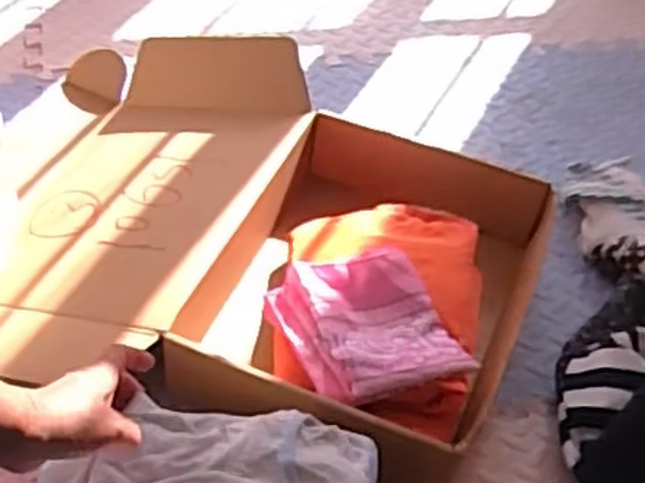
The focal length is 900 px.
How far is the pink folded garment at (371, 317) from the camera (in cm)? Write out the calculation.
Opposite edges: (301, 261), (392, 398)
Physical size ≈ 14.4 cm
Size in pixels = √((392 - 301)² + (398 - 261)²) = 164 px
Depth = focal length × physical size / size in pixels = 900 × 14.4 / 164 = 79.0 cm
